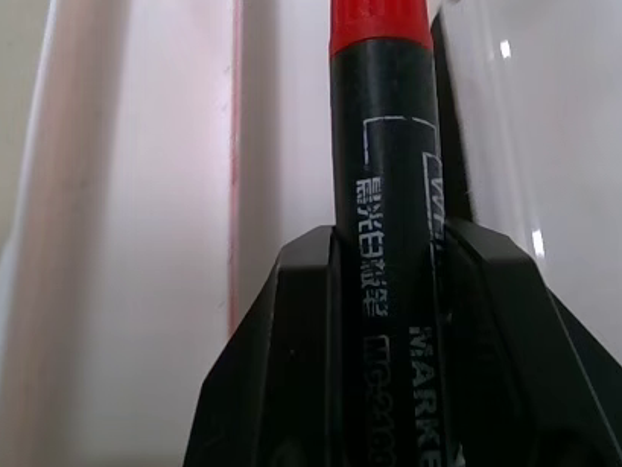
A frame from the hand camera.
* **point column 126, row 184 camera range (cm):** 13.0
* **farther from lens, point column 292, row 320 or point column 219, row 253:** point column 219, row 253
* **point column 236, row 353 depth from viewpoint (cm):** 7.1
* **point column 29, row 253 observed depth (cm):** 12.8
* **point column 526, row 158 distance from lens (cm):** 12.7
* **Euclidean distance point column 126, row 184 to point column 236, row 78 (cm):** 3.5
